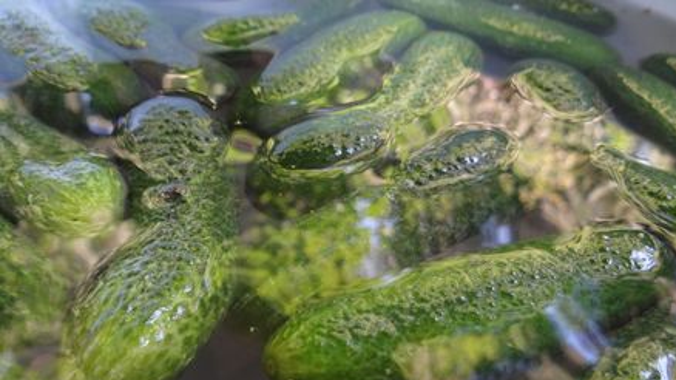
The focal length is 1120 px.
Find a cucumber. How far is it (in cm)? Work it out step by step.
Position in the image: (442, 309)
Edge pixels: (266, 368), (655, 238)
Size in the image = √((655 - 266)² + (368 - 238)²) = 410 px
Physical size ≈ 11.0 cm
Distance = focal length × physical size / size in the image = 1120 × 11.0 / 410 = 30.0 cm
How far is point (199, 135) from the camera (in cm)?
34.9
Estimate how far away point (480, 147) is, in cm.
35.5
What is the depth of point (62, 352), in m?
0.283
